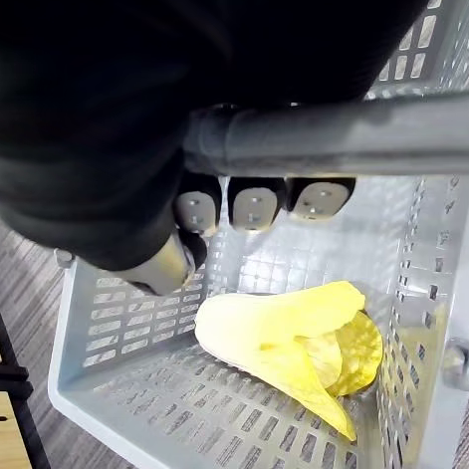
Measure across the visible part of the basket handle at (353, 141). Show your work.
Physical span ≈ 1.3 cm
Opposite edges: (353, 103), (354, 175)
Span in pixels = sqrt((354 - 353)^2 + (175 - 103)^2) = 72 px
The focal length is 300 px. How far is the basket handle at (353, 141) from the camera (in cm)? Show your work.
Depth = focal length * physical span / span in pixels = 300 * 1.3 / 72 = 5.4 cm
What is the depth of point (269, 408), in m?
0.257
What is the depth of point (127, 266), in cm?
8.2
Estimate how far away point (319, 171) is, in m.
0.061
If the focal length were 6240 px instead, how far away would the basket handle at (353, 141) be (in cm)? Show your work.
Depth = focal length * physical span / span in pixels = 6240 * 1.3 / 72 = 112.7 cm
